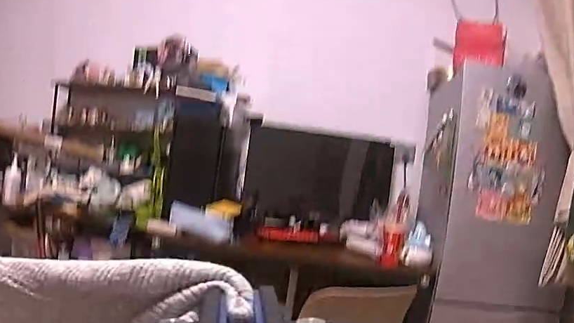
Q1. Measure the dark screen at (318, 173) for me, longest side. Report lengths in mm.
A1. close to 639 mm

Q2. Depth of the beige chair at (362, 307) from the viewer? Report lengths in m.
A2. 1.230 m, roughly.

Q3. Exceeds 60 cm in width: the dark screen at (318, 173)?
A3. No.

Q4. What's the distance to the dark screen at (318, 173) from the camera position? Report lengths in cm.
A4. 221.0 cm from the camera.

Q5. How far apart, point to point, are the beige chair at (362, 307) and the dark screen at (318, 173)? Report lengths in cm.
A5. Around 103.5 cm, point to point.

